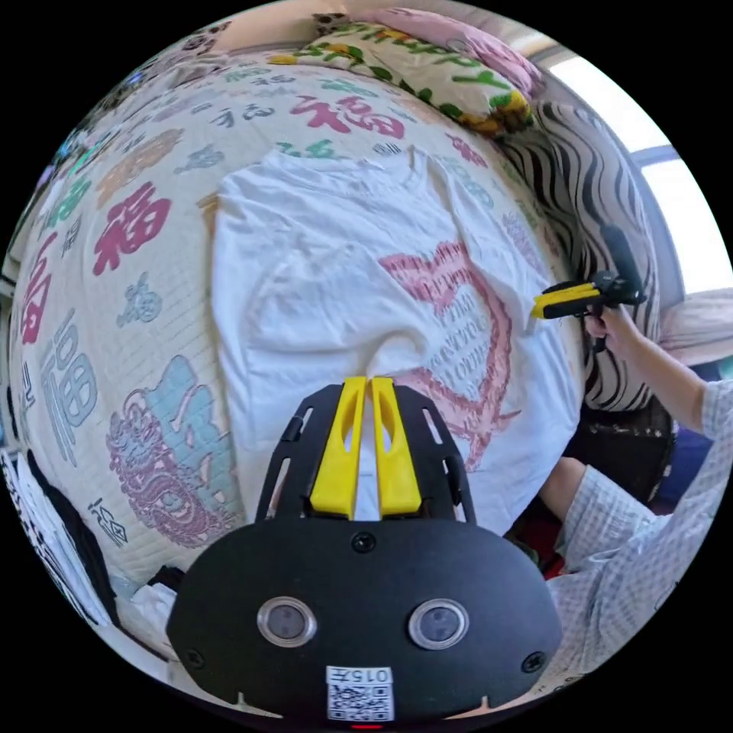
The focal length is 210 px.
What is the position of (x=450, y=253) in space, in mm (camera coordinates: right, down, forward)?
(122, -185, 283)

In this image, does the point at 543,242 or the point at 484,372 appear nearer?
the point at 484,372

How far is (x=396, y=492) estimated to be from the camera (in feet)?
0.211

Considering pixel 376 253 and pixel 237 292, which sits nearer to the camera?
pixel 237 292

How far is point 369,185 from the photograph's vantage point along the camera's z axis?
23.8 centimetres

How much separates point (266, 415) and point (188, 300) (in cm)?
14.9

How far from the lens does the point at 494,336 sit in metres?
0.311

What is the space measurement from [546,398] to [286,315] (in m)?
0.521

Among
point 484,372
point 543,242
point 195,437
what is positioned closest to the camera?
point 195,437

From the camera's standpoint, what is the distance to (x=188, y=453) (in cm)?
16.4

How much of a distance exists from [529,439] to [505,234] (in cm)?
44.6

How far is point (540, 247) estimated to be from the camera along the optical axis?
45.1 centimetres

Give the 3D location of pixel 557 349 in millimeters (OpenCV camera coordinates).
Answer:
(471, -64, 416)

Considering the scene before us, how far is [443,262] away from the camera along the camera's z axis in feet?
0.905

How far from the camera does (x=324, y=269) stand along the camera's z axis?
0.714ft

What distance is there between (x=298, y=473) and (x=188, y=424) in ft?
0.607

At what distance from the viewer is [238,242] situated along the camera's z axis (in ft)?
0.608

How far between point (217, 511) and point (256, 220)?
33.1 centimetres

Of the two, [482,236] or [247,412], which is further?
[482,236]

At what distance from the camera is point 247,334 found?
0.628ft

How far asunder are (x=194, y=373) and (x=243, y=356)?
0.183 feet

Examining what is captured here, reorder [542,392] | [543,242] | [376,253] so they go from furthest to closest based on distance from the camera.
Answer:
[543,242]
[542,392]
[376,253]

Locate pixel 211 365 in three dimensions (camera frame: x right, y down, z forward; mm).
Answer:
(-157, -9, 178)
